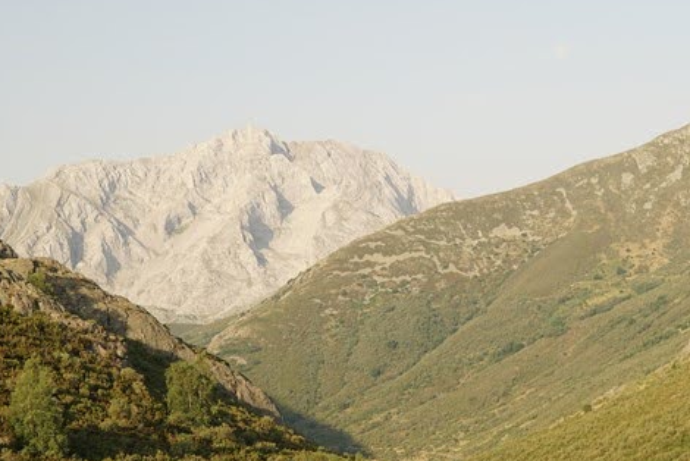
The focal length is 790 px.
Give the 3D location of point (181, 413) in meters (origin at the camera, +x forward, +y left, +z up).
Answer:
(48.96, 10.30, -11.52)

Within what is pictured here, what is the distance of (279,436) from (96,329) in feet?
51.3

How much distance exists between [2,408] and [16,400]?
7.35ft

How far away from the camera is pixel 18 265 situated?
220 feet

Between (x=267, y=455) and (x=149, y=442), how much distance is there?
792 cm

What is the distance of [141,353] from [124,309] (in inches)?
428

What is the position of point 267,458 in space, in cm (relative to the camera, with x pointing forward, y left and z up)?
(4752, 472, -1399)

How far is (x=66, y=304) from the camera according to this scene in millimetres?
66435

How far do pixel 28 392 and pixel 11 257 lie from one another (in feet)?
136

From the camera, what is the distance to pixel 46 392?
40.2 m

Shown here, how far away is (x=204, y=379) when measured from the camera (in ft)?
173

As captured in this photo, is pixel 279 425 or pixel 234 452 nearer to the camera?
pixel 234 452

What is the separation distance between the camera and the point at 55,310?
57756 mm

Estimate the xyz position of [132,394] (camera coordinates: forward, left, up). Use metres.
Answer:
(49.74, 13.54, -10.48)

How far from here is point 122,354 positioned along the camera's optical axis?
2187 inches

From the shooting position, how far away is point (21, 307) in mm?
55738

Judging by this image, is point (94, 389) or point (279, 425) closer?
point (94, 389)

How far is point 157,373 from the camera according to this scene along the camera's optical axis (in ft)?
189

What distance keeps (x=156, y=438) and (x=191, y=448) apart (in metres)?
2.16

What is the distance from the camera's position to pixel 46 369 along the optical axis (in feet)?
137
